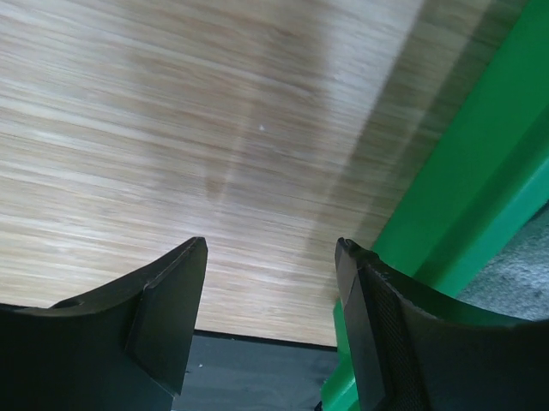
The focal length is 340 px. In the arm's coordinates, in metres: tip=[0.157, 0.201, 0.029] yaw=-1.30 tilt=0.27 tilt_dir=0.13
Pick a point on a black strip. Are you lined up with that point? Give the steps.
Black strip: pixel (258, 372)
Where the gripper would land: (268, 217)
Offset right in the picture: about -0.009 m
Offset up in the picture: about -0.145 m
Picture right, in the arm's axes = (cos(yaw), sin(yaw)) = (cos(-1.30), sin(-1.30)) = (0.267, -0.964)
Picture up, in the arm's axes = (-sin(yaw), cos(yaw)) = (0.964, 0.267)
Move = offset right * picture right + offset up * picture up = -0.009 * (0.267, -0.964) + (-0.145) * (0.964, 0.267) = (-0.142, -0.030) m
Goal = tip + move = (0.157, 0.201) + (-0.142, -0.030) = (0.015, 0.171) m
Distance to move = sqrt((-0.142)^2 + (-0.030)^2) = 0.145 m
Lined up (within 0.02 m)? 0.145 >= 0.02, so no
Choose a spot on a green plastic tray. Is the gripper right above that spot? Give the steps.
Green plastic tray: pixel (481, 171)
Where the gripper would land: (268, 217)
Offset right in the picture: about 0.072 m
Offset up in the picture: about 0.045 m
Picture right, in the arm's axes = (cos(yaw), sin(yaw)) = (cos(-1.30), sin(-1.30)) = (0.267, -0.964)
Picture up, in the arm's axes = (-sin(yaw), cos(yaw)) = (0.964, 0.267)
Move = offset right * picture right + offset up * picture up = 0.072 * (0.267, -0.964) + 0.045 * (0.964, 0.267) = (0.063, -0.057) m
Goal = tip + move = (0.157, 0.201) + (0.063, -0.057) = (0.220, 0.144) m
Distance to move = sqrt(0.063^2 + (-0.057)^2) = 0.085 m
Lined up (within 0.02 m)? 0.085 >= 0.02, so no
